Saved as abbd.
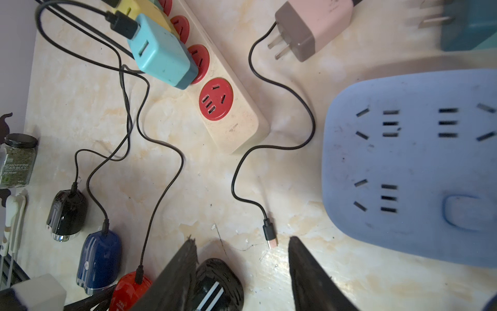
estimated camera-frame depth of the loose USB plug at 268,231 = 0.156 m
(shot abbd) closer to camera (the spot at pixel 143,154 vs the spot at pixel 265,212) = the spot at pixel 265,212
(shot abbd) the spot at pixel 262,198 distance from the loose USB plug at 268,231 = 0.028 m
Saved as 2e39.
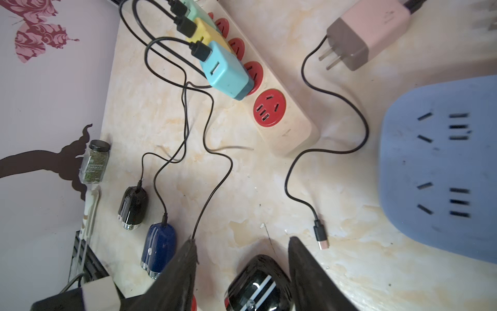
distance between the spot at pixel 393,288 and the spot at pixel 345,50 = 0.183 m
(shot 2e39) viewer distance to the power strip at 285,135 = 0.168 m
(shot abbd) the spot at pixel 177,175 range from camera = 0.214 m
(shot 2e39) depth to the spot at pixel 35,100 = 0.468 m
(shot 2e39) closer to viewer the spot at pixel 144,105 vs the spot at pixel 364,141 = the spot at pixel 364,141
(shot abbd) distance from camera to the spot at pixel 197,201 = 0.200 m
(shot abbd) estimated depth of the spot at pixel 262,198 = 0.168 m
